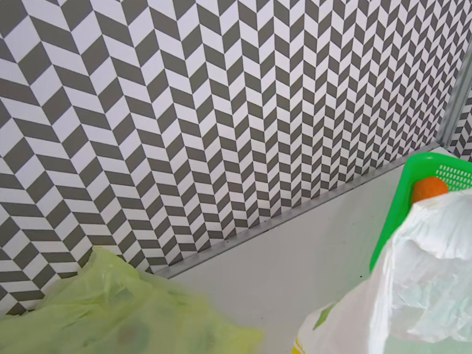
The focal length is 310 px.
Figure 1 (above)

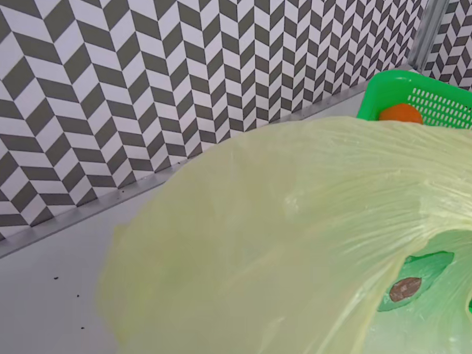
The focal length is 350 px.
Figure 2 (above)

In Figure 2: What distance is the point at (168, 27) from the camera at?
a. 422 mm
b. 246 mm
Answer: a
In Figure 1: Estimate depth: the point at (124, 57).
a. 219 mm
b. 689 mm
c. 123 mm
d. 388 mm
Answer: d
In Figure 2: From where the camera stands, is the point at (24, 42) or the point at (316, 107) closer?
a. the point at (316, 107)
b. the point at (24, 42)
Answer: b
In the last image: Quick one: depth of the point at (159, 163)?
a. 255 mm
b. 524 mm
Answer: b
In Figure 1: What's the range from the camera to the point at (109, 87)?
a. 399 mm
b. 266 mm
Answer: a
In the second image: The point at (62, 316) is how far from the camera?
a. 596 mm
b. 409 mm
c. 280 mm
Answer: b
